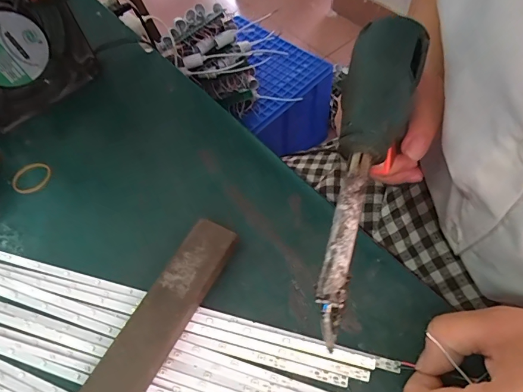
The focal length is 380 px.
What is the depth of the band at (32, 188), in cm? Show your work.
Opposite edges: (12, 178), (50, 178)
Physical size ≈ 3.2 cm
Apparent size = 50 - 12 = 38 px
Distance = focal length × physical size / apparent size = 380 × 3.2 / 38 = 32.0 cm
